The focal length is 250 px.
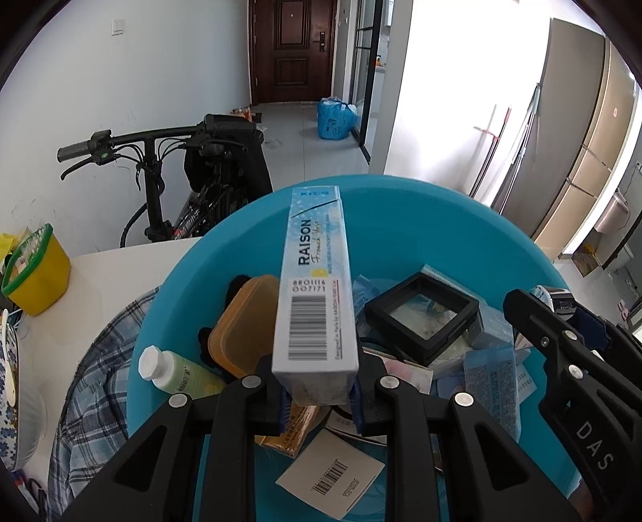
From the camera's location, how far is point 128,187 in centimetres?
80.2

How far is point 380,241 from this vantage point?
0.227 m

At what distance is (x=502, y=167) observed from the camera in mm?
1267

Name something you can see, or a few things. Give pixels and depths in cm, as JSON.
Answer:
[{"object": "table", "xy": [120, 266], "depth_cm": 26.2}, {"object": "blue basin", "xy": [401, 225], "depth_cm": 22.0}, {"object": "RAISON box", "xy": [316, 281], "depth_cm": 9.2}]

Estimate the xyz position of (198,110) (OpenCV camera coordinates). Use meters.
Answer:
(-0.927, -1.213, 1.403)

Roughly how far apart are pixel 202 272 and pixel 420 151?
4.763 ft

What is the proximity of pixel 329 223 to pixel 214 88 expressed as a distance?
240.1 cm

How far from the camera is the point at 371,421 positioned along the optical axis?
0.064 meters

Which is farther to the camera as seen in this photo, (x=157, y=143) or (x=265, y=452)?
(x=157, y=143)

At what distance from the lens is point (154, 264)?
0.267 metres

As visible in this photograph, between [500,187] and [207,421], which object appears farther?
[500,187]

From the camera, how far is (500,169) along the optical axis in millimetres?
1279

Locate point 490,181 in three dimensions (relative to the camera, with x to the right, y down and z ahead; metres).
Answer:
(1.213, -0.643, 1.375)

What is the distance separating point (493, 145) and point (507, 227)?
1.335 meters

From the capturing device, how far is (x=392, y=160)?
1.298 m

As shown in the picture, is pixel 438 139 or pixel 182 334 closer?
pixel 182 334

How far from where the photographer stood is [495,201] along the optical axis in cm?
147.5

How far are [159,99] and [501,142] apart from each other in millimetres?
2065
